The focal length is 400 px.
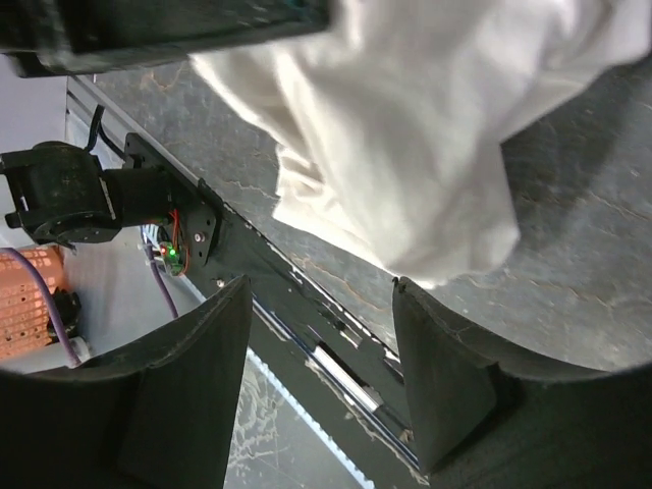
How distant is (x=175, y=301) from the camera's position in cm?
48.9

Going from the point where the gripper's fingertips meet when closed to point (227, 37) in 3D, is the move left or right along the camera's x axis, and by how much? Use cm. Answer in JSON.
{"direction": "left", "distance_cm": 2.6}

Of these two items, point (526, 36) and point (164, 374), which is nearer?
point (164, 374)

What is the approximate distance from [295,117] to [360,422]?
263 mm

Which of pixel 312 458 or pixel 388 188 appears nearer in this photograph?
pixel 388 188

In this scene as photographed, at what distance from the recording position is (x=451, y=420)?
8.3 centimetres

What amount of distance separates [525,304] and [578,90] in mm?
116

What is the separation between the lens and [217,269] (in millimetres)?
415

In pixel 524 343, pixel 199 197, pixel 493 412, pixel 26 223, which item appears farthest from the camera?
pixel 199 197

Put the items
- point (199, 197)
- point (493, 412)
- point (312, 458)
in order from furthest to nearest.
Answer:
1. point (199, 197)
2. point (312, 458)
3. point (493, 412)

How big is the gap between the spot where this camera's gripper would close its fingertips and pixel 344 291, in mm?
167

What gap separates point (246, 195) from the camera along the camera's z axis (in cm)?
37.2

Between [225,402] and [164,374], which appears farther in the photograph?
[225,402]

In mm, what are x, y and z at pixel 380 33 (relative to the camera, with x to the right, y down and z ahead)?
(18, -70, 129)

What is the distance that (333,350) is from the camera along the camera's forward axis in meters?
0.333

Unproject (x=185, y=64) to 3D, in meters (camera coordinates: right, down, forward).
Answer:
(-0.141, -0.183, 0.399)

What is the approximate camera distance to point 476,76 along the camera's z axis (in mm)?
145

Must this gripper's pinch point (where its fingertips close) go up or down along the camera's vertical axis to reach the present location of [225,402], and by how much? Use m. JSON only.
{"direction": "down", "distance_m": 0.027}

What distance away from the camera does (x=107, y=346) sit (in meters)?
0.665

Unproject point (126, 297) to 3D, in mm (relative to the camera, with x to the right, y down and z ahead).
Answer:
(-292, 77, 581)

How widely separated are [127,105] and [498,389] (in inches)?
21.43

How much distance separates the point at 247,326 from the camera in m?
0.140

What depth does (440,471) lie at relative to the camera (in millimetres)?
92

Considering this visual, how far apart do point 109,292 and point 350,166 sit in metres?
0.596

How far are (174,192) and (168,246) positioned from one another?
0.224 feet

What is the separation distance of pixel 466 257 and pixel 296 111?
100 mm

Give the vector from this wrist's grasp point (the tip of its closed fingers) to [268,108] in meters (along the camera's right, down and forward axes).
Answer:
(-0.021, -0.071, 0.006)
